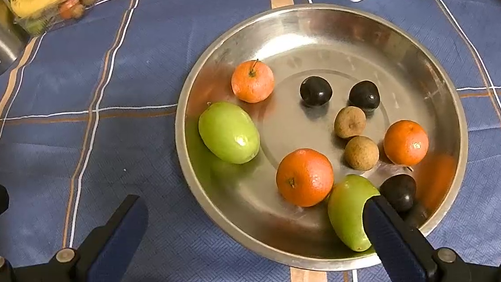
So between the brown fruit seen at (349, 122) and the orange seen at (305, 172), which one is the smaller item in reality?
A. the orange
B. the brown fruit
=> B
Which horizontal direction does the green fruit seen at (228, 132) take toward the brown fruit seen at (349, 122) in this image, right or left?
A. left
B. right
=> B
In this gripper camera view, is the green fruit seen at (228, 132) narrow enough to fit between fingers that open to 1.5 in?
A. Yes
B. No
=> B
what move in the camera's directions, left/right, up/down and forward/back, gets the steel bowl seen at (342, 46) to where the orange seen at (305, 172) is?
A. left: 2.2 in; up: 4.3 in; back: 3.5 in
B. right: 2.2 in; up: 4.3 in; back: 3.5 in
C. left: 2.2 in; down: 4.3 in; back: 3.5 in
D. right: 2.2 in; down: 4.3 in; back: 3.5 in
=> C
With respect to the picture, does the steel bowl seen at (342, 46) head down or up to reach the brown fruit seen at (349, 122)?
A. up
B. down
=> B
quick one: in the image, would the steel bowl seen at (342, 46) go down or up to get to the green fruit seen at (228, 132)?
A. down
B. up
=> A
